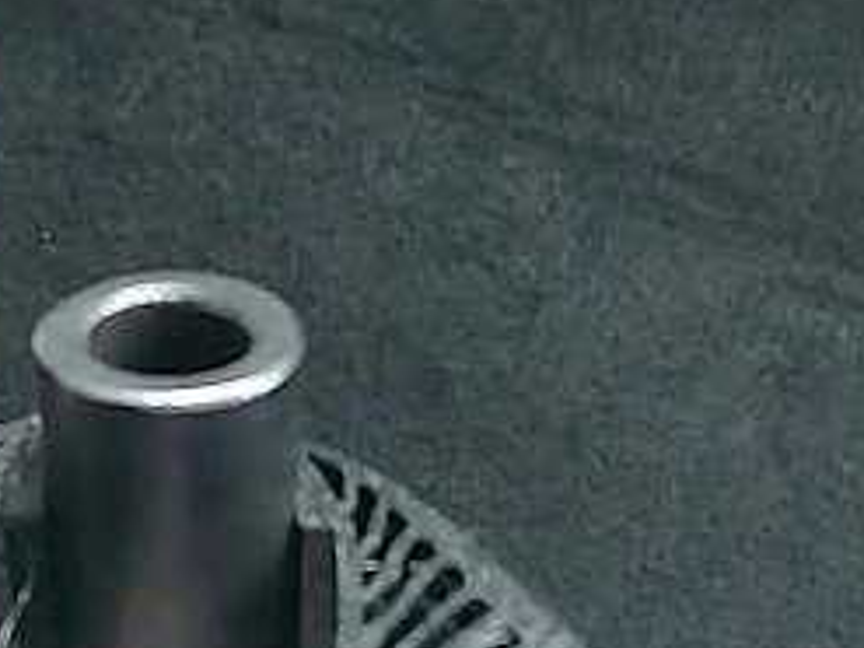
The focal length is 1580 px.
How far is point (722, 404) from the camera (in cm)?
29.8
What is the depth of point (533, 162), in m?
0.30
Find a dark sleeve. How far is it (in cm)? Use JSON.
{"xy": [166, 586], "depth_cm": 11.9}
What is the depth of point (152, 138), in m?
0.29
